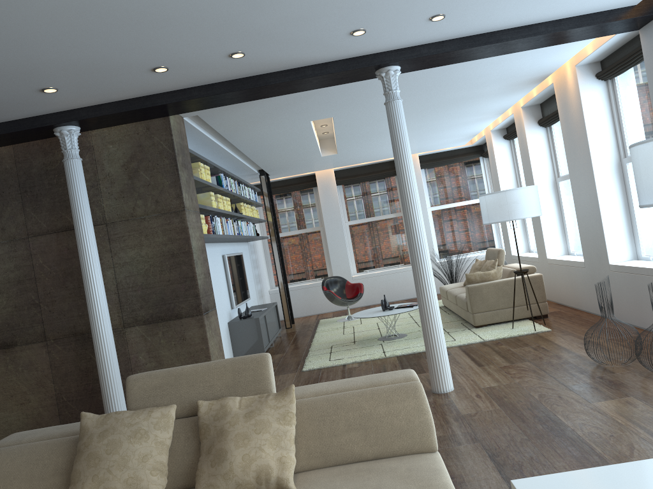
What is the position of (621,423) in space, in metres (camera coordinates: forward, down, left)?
(3.64, 1.15, -1.90)

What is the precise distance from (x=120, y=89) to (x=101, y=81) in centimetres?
25

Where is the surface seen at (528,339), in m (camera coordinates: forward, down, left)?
(6.44, 1.08, -2.30)

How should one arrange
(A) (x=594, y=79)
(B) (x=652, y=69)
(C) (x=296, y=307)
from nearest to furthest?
1. (B) (x=652, y=69)
2. (A) (x=594, y=79)
3. (C) (x=296, y=307)

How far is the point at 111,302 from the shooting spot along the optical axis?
537 centimetres

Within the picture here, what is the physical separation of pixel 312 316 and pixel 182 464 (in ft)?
30.2

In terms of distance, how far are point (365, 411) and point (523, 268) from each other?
546cm

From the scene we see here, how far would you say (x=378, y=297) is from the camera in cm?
1204

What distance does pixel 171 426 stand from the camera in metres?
2.82

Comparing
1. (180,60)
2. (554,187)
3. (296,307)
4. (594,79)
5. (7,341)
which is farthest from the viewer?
(296,307)

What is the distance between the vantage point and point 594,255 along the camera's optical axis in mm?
6874

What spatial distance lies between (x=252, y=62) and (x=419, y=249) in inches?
82.7

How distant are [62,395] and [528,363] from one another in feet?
14.7

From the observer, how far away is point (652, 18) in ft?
15.9

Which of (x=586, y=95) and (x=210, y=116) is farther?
(x=586, y=95)

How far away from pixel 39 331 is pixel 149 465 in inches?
130

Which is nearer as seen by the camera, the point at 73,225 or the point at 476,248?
the point at 73,225

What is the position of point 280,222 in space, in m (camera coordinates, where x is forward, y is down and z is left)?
(12.48, -0.49, 1.01)

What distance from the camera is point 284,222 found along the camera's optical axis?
12473 millimetres

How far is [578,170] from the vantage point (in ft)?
22.7

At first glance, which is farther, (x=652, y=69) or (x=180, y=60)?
(x=652, y=69)

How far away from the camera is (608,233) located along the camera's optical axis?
6.52 m

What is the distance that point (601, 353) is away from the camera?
533cm
